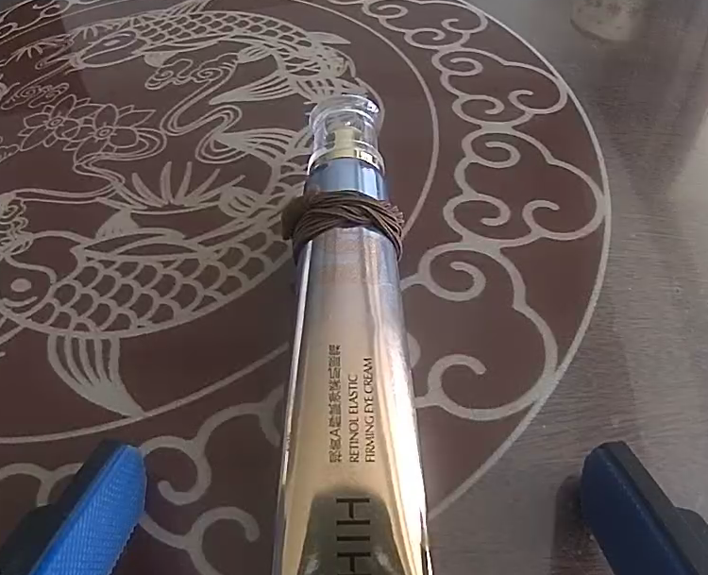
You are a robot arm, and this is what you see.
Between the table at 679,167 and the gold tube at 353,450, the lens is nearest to the gold tube.
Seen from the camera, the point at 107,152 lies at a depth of 183 mm.
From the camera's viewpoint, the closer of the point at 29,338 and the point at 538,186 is the point at 29,338.
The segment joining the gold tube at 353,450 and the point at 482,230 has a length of 82 mm.
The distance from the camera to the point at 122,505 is 100 mm.
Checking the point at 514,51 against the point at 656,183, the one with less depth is the point at 656,183.
